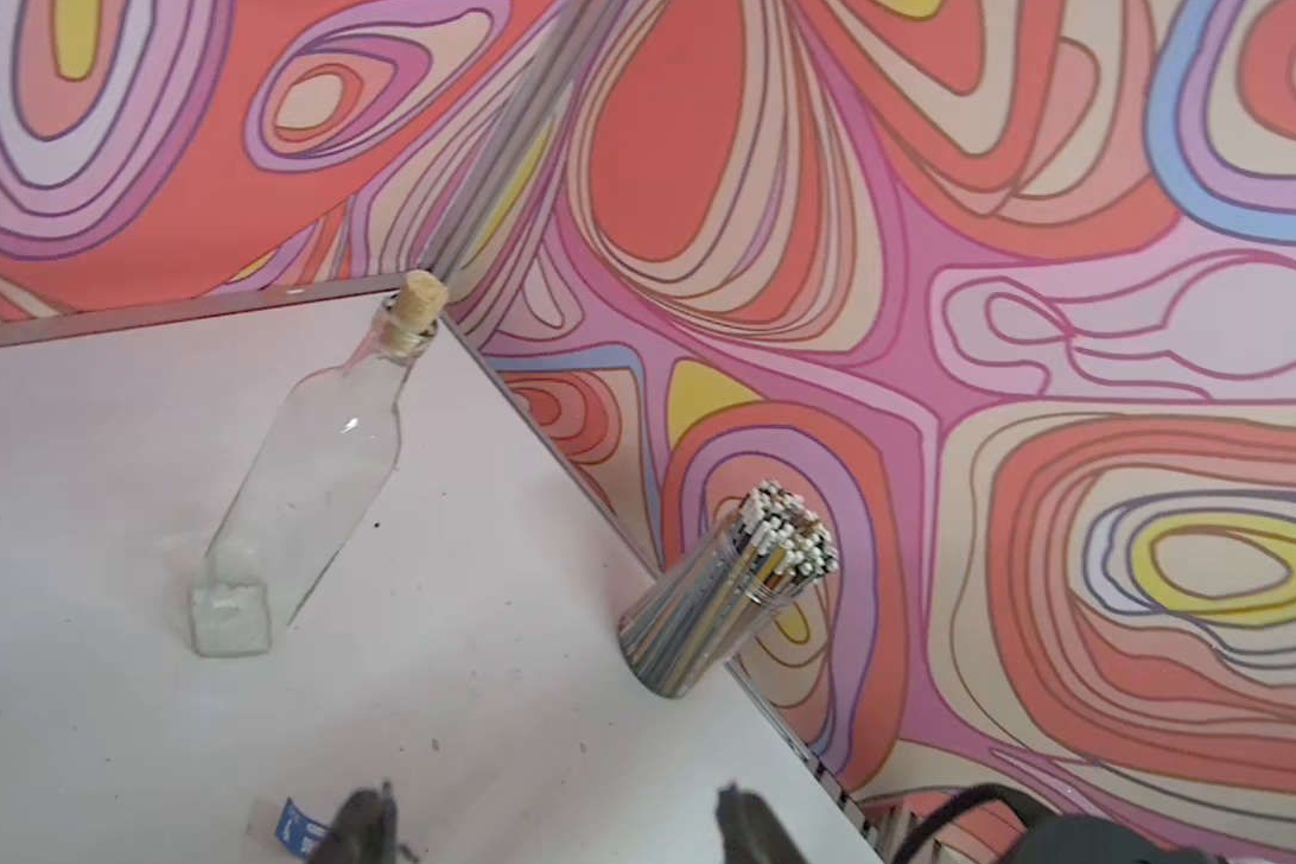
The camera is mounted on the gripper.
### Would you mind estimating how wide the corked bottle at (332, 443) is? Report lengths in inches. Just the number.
2.6

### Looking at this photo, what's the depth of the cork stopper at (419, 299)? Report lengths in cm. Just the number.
37.0

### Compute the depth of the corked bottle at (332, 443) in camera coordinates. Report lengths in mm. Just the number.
405

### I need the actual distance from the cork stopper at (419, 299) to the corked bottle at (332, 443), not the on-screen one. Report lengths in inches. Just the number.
3.5

